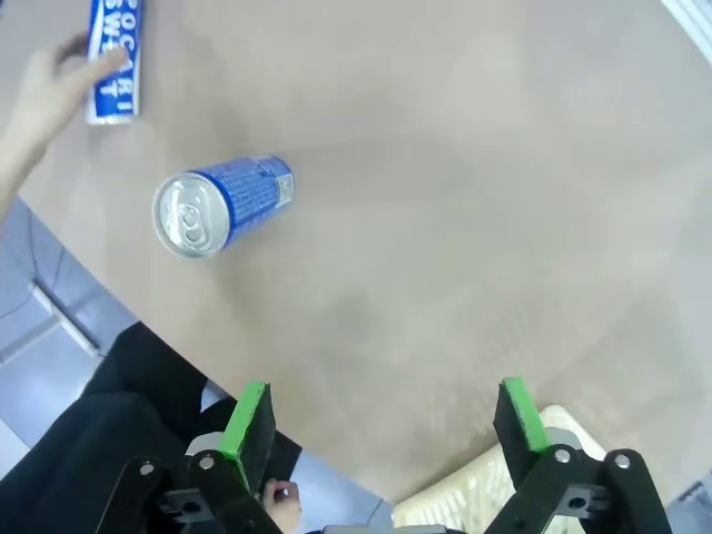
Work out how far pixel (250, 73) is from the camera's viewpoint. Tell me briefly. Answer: Its depth is about 30.5 cm.
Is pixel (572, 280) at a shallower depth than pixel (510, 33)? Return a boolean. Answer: false
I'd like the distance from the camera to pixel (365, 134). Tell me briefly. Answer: Roughly 31.1 cm.
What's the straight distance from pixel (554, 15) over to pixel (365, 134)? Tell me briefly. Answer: Straight line: 19.2 cm.
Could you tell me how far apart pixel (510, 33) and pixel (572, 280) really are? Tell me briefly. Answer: Around 21.9 cm, point to point.
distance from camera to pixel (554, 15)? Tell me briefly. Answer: 25.2 cm from the camera.
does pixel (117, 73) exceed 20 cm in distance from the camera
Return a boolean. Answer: true
